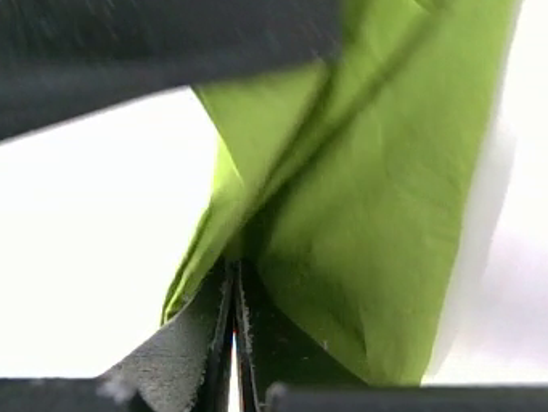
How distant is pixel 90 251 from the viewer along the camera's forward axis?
0.19 metres

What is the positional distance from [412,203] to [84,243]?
111 millimetres

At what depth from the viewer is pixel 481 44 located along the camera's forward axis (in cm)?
10.8

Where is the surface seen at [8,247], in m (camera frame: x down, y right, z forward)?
(0.014, -0.092, 0.213)

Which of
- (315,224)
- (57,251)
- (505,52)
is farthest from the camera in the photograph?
(57,251)

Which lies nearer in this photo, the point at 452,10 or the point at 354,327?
the point at 452,10

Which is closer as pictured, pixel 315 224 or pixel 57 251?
pixel 315 224

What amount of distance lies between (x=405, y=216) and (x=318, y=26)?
4.4cm

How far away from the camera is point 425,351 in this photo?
0.425 feet

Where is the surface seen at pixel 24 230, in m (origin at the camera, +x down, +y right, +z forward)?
(0.008, -0.083, 0.206)

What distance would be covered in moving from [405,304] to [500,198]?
1.08 inches

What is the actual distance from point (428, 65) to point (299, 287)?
5.3 cm

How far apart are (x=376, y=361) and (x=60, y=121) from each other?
0.276ft

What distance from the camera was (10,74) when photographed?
0.253 ft

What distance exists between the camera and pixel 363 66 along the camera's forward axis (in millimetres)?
114

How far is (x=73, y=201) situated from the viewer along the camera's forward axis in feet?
0.62

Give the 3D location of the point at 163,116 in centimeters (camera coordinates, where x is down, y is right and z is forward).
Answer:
(-2.3, -2.9, 16.4)

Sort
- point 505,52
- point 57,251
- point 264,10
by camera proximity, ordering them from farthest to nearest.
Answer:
1. point 57,251
2. point 505,52
3. point 264,10

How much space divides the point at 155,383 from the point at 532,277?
0.256 feet

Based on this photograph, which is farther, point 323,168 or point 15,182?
point 15,182

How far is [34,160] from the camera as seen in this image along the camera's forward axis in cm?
19.6

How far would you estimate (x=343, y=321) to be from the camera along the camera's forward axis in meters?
0.13

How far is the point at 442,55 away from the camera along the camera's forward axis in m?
0.11
